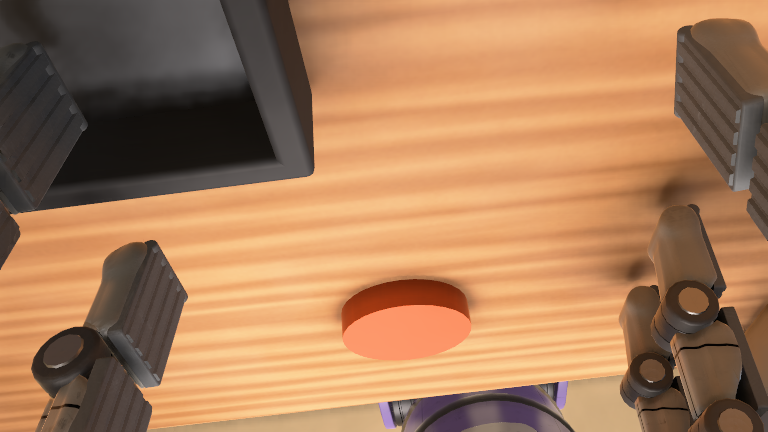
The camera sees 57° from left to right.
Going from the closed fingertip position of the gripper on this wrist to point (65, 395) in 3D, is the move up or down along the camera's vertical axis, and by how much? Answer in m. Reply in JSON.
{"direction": "down", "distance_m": 0.053}

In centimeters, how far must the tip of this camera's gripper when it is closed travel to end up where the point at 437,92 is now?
3.9

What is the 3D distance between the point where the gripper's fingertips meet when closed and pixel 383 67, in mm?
32

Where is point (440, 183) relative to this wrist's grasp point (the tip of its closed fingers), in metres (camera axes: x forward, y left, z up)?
(0.067, -0.017, -0.007)

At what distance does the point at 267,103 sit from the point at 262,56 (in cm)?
1.3

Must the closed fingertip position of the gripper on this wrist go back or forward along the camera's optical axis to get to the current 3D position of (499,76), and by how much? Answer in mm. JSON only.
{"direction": "forward", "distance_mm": 31}

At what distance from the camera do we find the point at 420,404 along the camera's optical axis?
0.891m

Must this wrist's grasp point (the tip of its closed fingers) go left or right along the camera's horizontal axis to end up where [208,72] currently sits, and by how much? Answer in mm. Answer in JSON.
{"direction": "left", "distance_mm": 41}

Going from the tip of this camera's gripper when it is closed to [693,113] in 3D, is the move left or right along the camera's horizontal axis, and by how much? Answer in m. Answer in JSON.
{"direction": "right", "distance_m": 0.061}

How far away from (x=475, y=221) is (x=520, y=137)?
0.143ft

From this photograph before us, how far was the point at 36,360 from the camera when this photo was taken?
0.487ft

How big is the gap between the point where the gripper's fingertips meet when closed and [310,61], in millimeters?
35

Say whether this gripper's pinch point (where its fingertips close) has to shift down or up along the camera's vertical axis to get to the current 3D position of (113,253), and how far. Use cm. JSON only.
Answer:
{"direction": "down", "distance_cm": 2.6}

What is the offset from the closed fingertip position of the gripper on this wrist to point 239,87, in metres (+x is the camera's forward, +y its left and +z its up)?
(0.015, 0.035, 0.013)

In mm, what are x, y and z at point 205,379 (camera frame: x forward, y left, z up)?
(334, 84, -77)

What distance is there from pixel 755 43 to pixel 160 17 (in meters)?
0.118

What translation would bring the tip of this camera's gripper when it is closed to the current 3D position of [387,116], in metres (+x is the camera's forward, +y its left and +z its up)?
(0.040, 0.000, 0.010)

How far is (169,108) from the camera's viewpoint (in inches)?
6.77

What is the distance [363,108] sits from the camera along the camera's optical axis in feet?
0.622

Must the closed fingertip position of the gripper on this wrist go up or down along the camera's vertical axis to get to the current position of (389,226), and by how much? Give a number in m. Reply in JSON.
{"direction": "down", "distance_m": 0.021}
